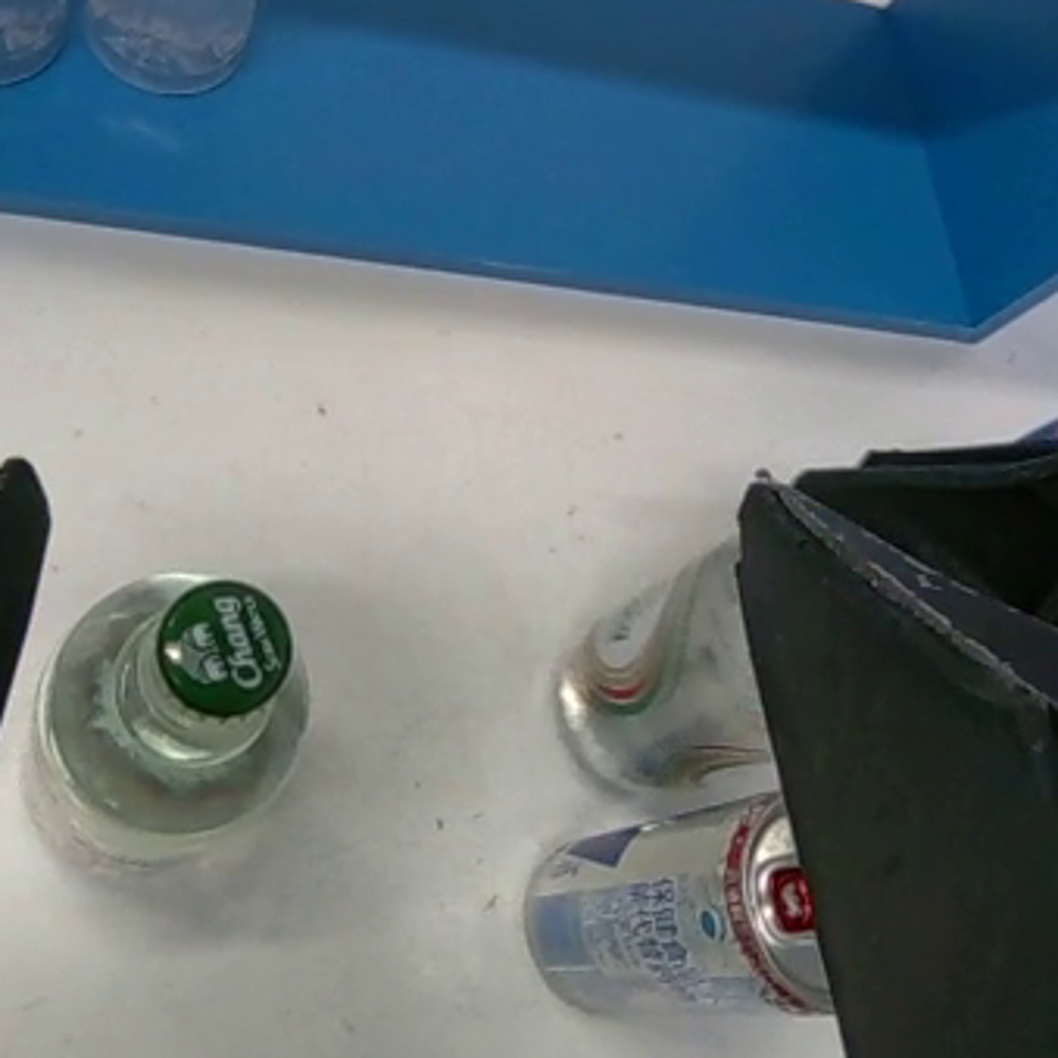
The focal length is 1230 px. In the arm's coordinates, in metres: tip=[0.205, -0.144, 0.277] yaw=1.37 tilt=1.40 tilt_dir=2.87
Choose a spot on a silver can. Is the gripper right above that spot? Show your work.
Silver can: at (666, 915)
Where the gripper would land: (208, 692)
Gap right in the picture ≈ 0.139 m
Gap up in the picture ≈ -0.029 m
Picture right, in the arm's axes = (cos(yaw), sin(yaw)) = (cos(1.37), sin(1.37)) = (0.199, 0.980)
Picture up, in the arm's axes = (-sin(yaw), cos(yaw)) = (-0.980, 0.199)
Move = gap right · picture right + gap up · picture up = 0.139 · (0.199, 0.980) + (-0.029) · (-0.980, 0.199) = (0.056, 0.130) m
New position = tip + move = (0.205, -0.144) + (0.056, 0.130) = (0.261, -0.014) m
Length of the move = √(0.056² + 0.130²) = 0.142 m
Lined up (within 0.02 m)? 0.142 ≥ 0.02, so no
